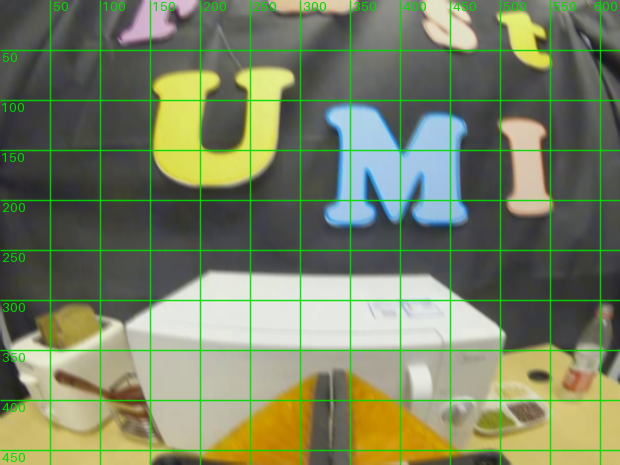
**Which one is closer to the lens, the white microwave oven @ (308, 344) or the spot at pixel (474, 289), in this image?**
Should be the white microwave oven @ (308, 344).

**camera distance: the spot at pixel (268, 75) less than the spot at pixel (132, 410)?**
No

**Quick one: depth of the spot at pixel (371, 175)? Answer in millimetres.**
Somewhere near 779mm.

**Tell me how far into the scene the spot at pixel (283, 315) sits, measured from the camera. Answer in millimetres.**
It's roughly 400mm from the lens.

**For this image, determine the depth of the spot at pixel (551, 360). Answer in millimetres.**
Maybe 608mm.

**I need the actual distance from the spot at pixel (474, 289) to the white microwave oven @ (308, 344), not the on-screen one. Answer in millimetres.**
They're about 642mm apart.

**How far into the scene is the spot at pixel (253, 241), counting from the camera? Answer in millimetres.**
Depth: 764mm.

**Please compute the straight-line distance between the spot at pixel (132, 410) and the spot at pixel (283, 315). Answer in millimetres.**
It's about 298mm.

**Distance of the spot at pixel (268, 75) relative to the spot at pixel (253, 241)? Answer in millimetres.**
Close to 467mm.

